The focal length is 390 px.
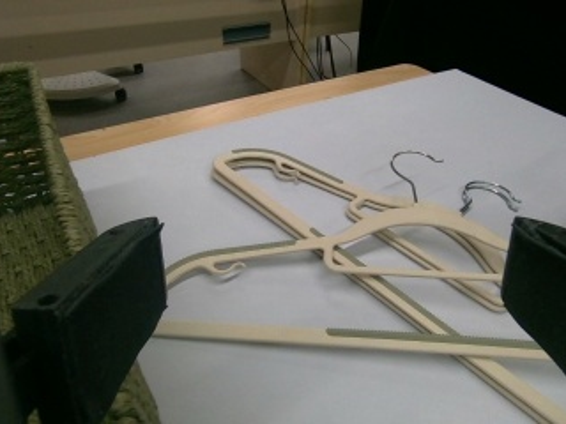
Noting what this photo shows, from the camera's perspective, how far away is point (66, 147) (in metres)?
0.445

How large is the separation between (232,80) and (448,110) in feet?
5.555

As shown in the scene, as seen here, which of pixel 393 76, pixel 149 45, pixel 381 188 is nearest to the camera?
pixel 381 188

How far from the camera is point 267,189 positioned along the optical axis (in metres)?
0.381

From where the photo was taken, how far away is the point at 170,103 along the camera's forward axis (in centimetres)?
182.3

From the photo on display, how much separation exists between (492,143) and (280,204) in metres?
0.295

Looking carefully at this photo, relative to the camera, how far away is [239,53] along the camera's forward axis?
2.140 meters

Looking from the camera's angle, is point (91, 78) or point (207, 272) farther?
point (91, 78)

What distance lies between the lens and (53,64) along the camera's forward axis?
4.107 feet

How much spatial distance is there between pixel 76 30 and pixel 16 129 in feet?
3.763

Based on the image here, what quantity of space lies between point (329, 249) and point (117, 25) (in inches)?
51.49

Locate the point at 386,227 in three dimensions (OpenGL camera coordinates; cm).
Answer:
(9.1, -1.3, -33.6)

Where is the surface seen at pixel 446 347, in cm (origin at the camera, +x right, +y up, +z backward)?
(11.0, -9.1, -25.3)

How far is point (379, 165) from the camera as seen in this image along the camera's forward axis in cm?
42.1

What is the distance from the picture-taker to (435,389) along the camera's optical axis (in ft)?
0.768

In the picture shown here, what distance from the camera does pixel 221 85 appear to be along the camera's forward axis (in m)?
1.996

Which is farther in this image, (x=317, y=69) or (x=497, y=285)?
(x=317, y=69)
